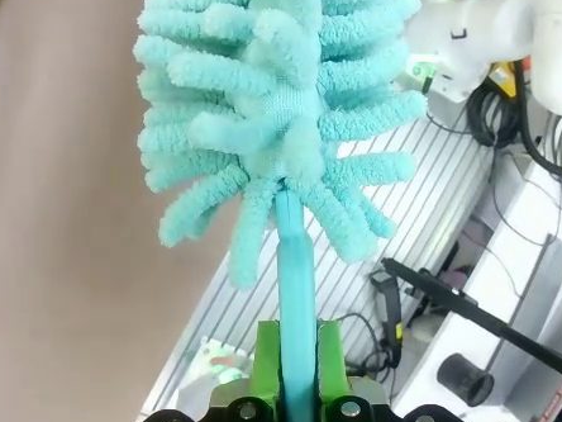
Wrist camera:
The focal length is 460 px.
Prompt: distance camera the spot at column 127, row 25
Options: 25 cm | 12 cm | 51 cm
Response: 51 cm

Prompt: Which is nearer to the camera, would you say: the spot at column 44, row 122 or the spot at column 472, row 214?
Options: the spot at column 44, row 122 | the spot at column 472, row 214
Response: the spot at column 44, row 122

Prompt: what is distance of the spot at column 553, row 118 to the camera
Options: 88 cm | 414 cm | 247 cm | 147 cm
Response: 88 cm

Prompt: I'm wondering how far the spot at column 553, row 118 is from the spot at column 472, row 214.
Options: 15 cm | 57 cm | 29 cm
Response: 29 cm

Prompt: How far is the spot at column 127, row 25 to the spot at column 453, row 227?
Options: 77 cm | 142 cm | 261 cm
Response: 77 cm

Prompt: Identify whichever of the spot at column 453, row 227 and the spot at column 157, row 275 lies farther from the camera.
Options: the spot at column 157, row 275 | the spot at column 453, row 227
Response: the spot at column 453, row 227

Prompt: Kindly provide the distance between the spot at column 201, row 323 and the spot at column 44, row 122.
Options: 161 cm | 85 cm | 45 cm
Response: 45 cm

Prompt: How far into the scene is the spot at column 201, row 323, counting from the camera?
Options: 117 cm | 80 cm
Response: 80 cm

